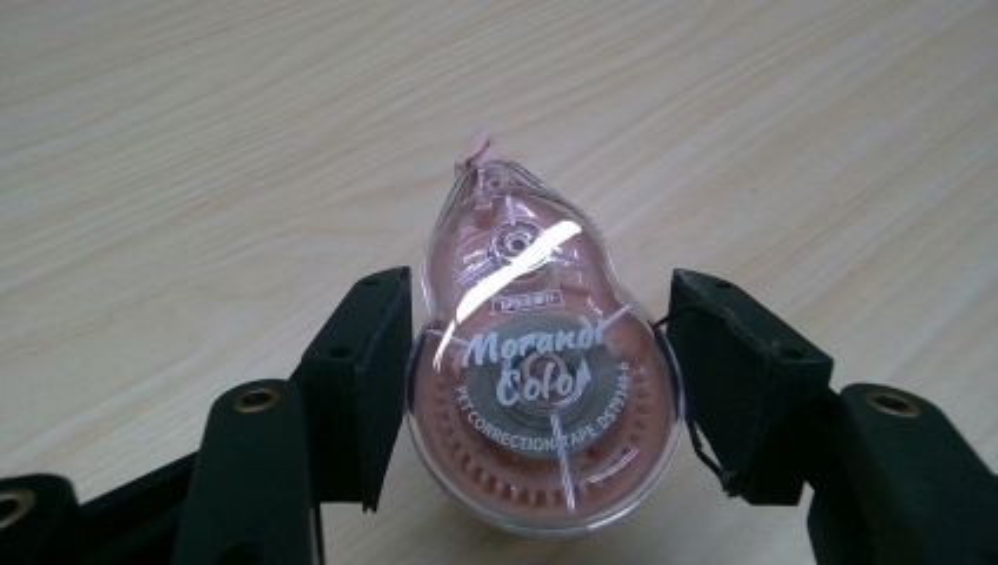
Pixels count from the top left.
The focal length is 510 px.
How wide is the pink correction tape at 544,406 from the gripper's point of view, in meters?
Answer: about 0.042 m
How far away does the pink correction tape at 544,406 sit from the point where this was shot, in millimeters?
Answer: about 76 mm
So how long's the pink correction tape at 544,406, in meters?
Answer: about 0.064 m
